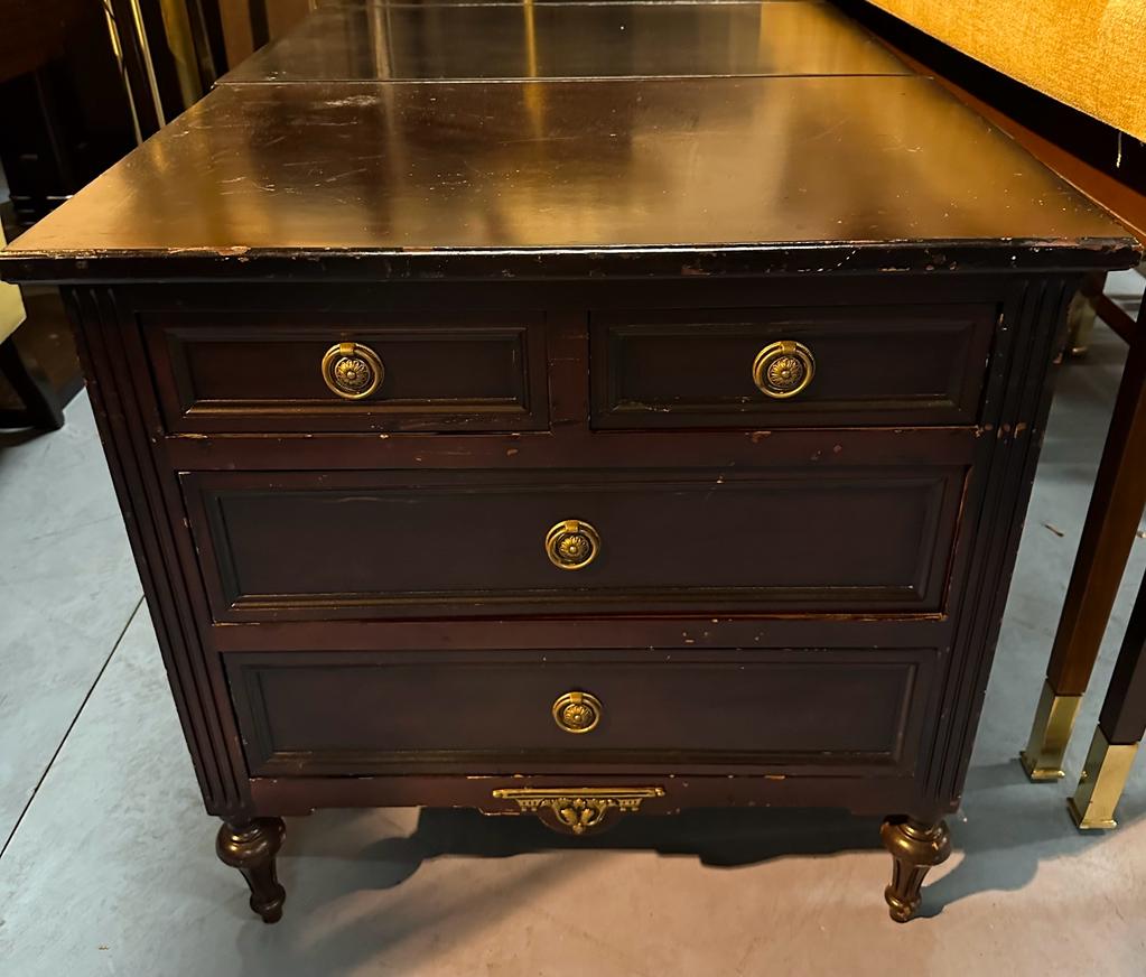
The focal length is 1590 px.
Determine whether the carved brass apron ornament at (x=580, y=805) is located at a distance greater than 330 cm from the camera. No.
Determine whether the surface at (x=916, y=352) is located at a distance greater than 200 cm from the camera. No.
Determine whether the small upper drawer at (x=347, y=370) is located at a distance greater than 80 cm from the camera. Yes.
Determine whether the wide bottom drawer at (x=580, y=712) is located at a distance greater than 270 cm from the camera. No.
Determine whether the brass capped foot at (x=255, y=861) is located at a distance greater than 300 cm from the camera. No.
